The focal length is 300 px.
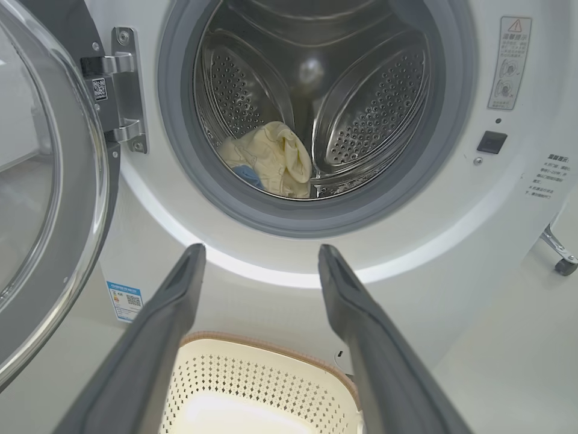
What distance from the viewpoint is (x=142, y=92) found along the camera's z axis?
31.5 centimetres

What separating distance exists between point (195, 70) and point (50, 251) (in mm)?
243

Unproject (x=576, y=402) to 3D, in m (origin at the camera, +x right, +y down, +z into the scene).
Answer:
(0.579, 0.372, 0.601)

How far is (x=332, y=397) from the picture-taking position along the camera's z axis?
0.435 m

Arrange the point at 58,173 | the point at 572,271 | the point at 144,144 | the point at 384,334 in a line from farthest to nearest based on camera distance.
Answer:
the point at 572,271 > the point at 144,144 > the point at 58,173 > the point at 384,334

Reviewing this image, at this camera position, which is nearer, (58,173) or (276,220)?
(58,173)

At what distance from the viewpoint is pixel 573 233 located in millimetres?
1207

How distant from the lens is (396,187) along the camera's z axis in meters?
0.350

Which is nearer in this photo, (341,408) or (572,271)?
(341,408)

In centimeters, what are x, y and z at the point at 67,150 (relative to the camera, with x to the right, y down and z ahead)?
(-18.7, -5.5, 22.6)

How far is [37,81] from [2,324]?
188 mm

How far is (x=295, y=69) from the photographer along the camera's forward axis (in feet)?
1.883

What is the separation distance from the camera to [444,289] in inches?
15.85

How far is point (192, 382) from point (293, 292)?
0.229m

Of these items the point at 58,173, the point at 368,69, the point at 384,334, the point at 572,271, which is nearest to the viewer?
the point at 384,334

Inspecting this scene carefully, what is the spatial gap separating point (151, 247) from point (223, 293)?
134mm

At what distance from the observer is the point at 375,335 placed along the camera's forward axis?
2.73 inches

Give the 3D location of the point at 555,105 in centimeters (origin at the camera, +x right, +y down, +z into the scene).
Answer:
(24.1, -10.1, 27.2)

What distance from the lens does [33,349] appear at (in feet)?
0.596

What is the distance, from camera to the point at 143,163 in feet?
1.203

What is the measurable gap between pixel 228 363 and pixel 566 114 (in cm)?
51.7

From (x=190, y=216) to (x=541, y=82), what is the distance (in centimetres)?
41.4

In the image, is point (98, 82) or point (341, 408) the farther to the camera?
point (341, 408)
